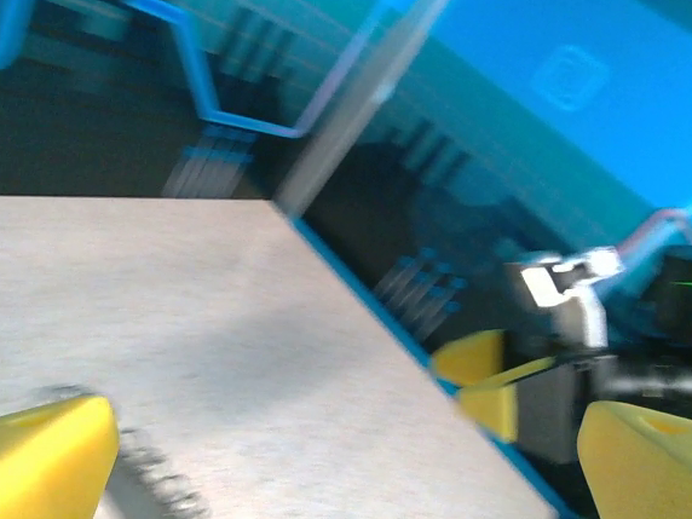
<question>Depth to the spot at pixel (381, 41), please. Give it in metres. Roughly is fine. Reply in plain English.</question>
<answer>The spot at pixel (381, 41) has a depth from the camera of 0.80 m.</answer>
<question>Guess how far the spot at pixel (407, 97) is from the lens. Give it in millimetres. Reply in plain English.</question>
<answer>The range from the camera to the spot at pixel (407, 97) is 816 mm.</answer>
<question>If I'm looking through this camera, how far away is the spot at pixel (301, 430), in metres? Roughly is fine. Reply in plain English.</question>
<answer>In this image, the depth of the spot at pixel (301, 430) is roughly 0.52 m.</answer>
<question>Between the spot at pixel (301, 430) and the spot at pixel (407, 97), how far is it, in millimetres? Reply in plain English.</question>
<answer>Between the spot at pixel (407, 97) and the spot at pixel (301, 430), the distance is 577 mm.</answer>
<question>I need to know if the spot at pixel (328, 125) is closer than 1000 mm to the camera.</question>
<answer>yep</answer>
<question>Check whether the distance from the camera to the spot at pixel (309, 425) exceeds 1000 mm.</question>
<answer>nope</answer>
